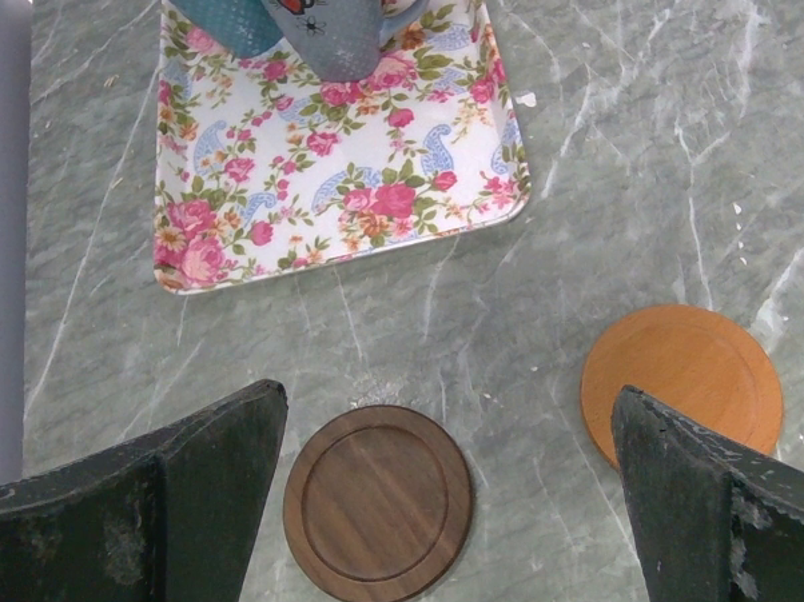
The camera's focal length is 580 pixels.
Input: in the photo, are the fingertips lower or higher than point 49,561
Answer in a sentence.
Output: The fingertips are higher in the photo.
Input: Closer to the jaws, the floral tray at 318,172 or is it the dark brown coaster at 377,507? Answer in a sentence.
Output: Closest is the dark brown coaster.
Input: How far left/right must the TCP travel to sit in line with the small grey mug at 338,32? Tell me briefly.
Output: Around 6.9 cm to the left.
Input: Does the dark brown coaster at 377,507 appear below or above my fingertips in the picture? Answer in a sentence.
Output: The dark brown coaster at 377,507 appears below the fingertips in the picture.
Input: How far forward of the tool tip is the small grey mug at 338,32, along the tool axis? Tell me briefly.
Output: The small grey mug at 338,32: 24.7 cm.
